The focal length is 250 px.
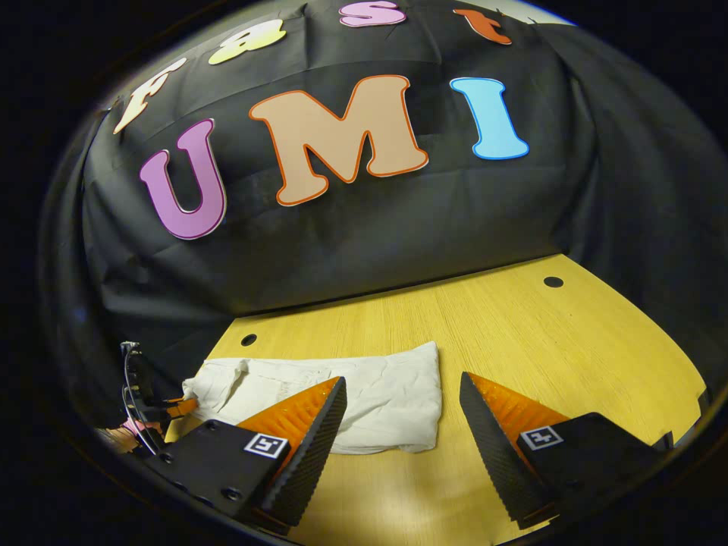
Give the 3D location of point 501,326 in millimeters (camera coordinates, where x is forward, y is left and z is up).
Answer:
(459, -296, -132)

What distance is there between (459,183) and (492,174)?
0.310 feet

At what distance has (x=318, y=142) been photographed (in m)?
0.442

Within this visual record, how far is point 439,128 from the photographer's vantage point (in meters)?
0.438

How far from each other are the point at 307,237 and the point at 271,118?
33.8 centimetres

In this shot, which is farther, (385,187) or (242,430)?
(385,187)

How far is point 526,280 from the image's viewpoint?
22.90 inches

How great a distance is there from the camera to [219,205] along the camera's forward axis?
49.2 centimetres

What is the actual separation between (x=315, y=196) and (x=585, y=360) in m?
0.676

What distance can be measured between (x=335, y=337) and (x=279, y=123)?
1.891 feet

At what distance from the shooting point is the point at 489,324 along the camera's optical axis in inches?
18.90

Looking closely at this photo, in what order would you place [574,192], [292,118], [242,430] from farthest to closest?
[574,192] → [292,118] → [242,430]

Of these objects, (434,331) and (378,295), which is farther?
(378,295)

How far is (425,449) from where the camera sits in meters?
0.261

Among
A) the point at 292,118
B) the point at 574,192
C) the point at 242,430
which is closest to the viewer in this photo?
the point at 242,430

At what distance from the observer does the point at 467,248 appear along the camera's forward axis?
1.879ft

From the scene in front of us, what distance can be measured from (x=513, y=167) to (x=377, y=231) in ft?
1.291

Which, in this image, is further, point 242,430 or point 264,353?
point 264,353

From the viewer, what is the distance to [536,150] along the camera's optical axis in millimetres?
447

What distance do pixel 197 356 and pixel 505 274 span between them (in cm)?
106.6

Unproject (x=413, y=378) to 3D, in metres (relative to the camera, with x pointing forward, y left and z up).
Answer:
(0.401, -0.085, -0.216)

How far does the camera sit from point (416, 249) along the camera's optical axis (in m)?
0.571

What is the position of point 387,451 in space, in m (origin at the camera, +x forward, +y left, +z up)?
(0.275, -0.024, -0.305)
